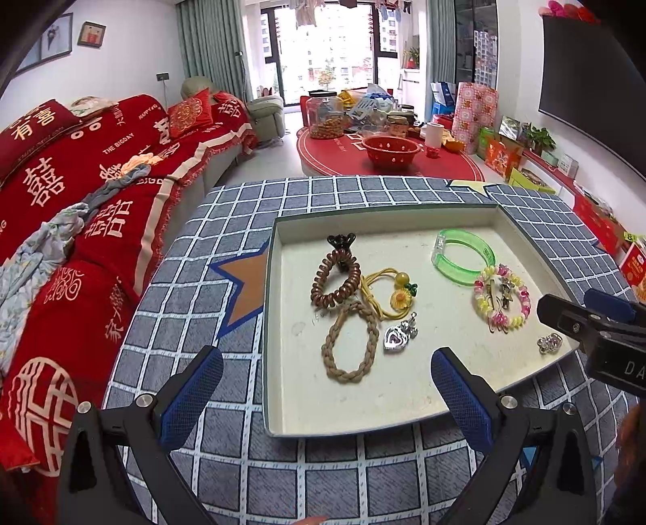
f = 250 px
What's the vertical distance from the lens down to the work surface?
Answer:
0.178 m
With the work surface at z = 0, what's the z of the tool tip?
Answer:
0.058 m
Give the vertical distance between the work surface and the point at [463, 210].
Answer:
0.026 m
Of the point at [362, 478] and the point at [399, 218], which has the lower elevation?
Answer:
the point at [362, 478]
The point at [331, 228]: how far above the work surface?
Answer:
0.015 m
